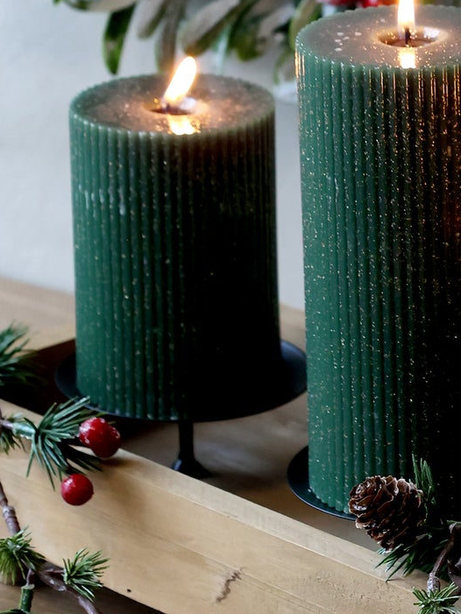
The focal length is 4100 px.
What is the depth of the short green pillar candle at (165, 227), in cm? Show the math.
Edges: (159, 75), (178, 420)
Real size ~ 11.8 cm
Apparent size = sqrt((178 - 159)**2 + (420 - 75)**2) = 346 px
Distance = focal length * real size / apparent size = 4100 * 11.8 / 346 = 139.8 cm
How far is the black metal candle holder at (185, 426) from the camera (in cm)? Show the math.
Edges: (53, 382), (307, 366)
Real size ~ 8.8 cm
Apparent size = sqrt((307 - 53)**2 + (382 - 366)**2) = 255 px
Distance = focal length * real size / apparent size = 4100 * 8.8 / 255 = 141.5 cm
